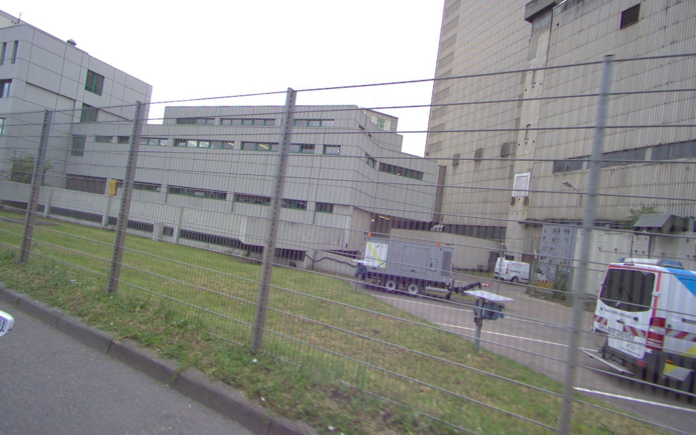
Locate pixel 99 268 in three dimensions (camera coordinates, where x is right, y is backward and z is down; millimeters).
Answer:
(-6622, -9473, 1044)

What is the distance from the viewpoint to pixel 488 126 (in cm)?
252

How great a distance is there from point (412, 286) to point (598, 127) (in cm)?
1410

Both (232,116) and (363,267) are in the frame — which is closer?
(232,116)

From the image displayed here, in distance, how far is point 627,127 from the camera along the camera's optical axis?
6.93 ft

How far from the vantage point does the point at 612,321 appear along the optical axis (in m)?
7.61

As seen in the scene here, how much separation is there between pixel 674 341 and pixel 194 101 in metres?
10.2

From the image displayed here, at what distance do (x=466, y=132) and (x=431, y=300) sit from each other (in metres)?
13.8

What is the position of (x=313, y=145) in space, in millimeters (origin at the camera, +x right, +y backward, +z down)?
(-2689, -26442, -5789)

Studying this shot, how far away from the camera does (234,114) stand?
3.77 m

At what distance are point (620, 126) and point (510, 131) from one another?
604 mm

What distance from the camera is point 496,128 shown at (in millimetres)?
2503

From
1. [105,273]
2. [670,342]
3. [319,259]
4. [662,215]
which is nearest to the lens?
[670,342]

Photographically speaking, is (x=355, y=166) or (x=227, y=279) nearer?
(x=227, y=279)

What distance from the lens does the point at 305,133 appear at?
3315 millimetres

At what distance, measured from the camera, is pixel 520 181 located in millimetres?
39218

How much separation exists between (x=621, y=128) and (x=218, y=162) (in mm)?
30407

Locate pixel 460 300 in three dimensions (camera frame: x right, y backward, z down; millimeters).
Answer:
(5357, -17341, 3410)

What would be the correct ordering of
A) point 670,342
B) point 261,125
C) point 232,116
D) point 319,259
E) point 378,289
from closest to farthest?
point 261,125
point 232,116
point 670,342
point 378,289
point 319,259

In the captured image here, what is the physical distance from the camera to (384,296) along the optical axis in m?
14.5

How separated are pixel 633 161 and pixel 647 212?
1234 inches

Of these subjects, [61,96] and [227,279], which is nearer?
[227,279]

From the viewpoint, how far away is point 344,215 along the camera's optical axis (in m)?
25.0
